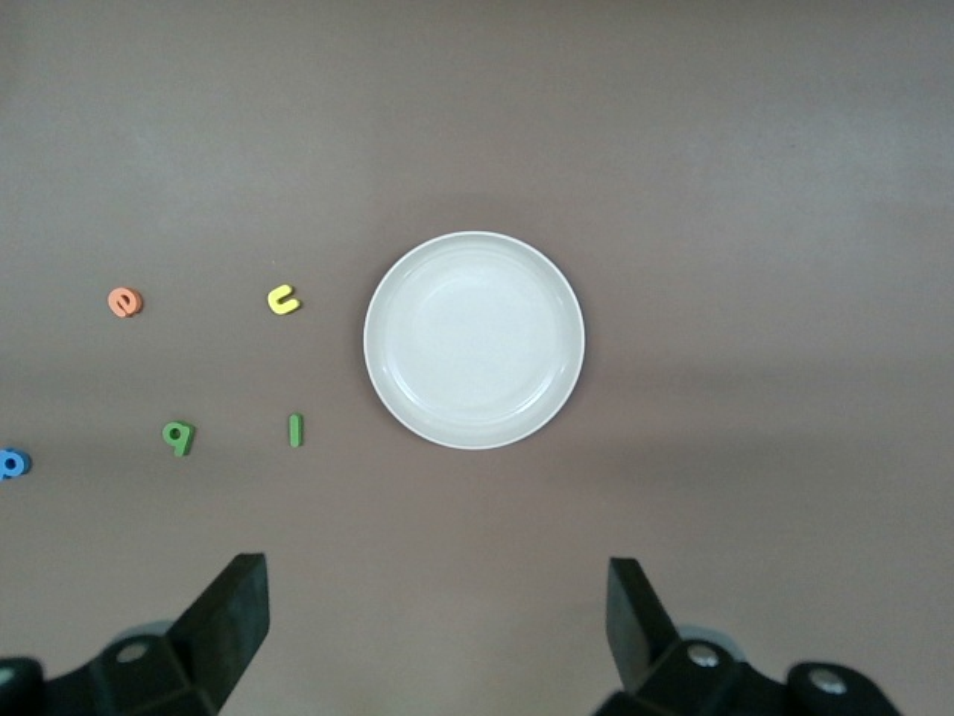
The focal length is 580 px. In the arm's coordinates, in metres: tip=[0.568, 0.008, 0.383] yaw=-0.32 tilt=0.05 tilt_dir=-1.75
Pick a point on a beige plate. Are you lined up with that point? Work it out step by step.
Beige plate: pixel (476, 342)
Where the gripper would land: (462, 357)
Gap right in the image ≈ 0.013 m
Gap up in the image ≈ 0.014 m
Image right, in the arm's axes = (cos(yaw), sin(yaw)) = (cos(-0.32), sin(-0.32)) = (0.949, -0.315)
Image up, in the arm's axes = (-sin(yaw), cos(yaw)) = (0.315, 0.949)
Move = gap right · image right + gap up · image up = 0.013 · (0.949, -0.315) + 0.014 · (0.315, 0.949) = (0.017, 0.009) m
New position = tip + move = (0.568, 0.008) + (0.017, 0.009) = (0.585, 0.017) m
Length of the move = √(0.017² + 0.009²) = 0.019 m
Lined up (within 0.02 m)? 0.019 < 0.02, so yes
